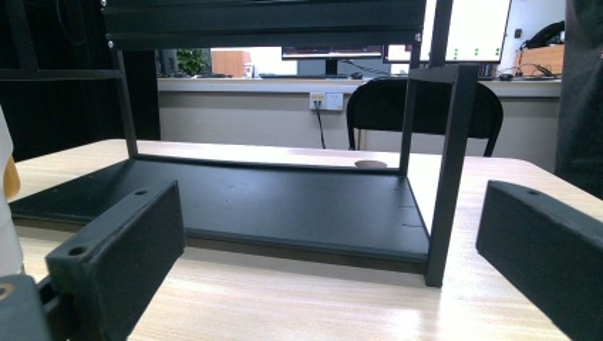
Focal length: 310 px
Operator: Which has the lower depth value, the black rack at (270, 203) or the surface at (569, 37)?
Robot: the black rack at (270, 203)
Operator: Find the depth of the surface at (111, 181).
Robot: ~0.375m
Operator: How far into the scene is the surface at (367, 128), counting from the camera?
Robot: ~1.007m
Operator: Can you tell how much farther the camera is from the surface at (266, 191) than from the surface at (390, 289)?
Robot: ~0.136m
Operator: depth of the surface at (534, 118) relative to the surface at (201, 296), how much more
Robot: ~1.210m
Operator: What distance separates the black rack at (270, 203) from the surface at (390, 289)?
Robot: ~0.146m
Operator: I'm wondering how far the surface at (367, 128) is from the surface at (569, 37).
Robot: ~0.876m
